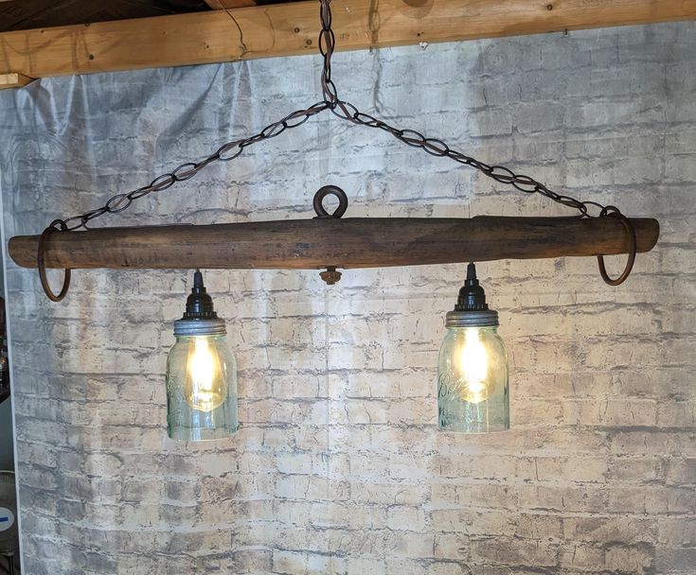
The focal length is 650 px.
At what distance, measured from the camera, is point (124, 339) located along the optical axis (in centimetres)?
161

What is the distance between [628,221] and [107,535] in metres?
1.39

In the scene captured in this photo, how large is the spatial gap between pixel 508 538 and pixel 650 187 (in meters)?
0.85

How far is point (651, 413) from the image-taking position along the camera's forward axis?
4.72ft

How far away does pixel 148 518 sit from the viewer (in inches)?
63.1

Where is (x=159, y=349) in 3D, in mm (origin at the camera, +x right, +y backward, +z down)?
(-465, -1603, 153)

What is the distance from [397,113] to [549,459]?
2.85ft

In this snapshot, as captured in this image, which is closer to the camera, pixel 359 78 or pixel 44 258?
pixel 44 258

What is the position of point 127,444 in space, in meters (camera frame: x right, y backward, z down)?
(-0.55, -1.61, 0.39)

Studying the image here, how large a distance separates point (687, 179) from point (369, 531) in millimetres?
1078

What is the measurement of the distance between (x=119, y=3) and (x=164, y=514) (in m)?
1.26

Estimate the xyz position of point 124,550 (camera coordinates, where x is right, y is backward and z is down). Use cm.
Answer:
(-55, -161, 65)

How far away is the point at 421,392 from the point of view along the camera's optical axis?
152cm

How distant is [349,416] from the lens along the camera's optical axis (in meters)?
1.54

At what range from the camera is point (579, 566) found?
57.7 inches

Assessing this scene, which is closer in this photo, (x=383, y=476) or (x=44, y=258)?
(x=44, y=258)

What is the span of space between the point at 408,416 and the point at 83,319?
2.74 ft

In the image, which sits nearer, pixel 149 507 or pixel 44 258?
pixel 44 258

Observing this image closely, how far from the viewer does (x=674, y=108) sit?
1.43 meters

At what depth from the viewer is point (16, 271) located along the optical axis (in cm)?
164

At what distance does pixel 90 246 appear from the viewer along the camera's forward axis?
1026mm
